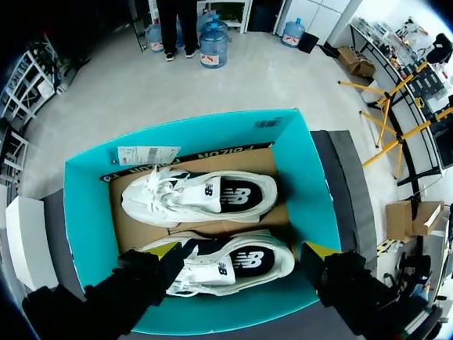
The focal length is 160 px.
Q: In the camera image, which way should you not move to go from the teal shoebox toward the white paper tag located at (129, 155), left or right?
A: right
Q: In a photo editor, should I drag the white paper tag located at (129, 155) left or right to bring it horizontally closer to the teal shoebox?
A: right
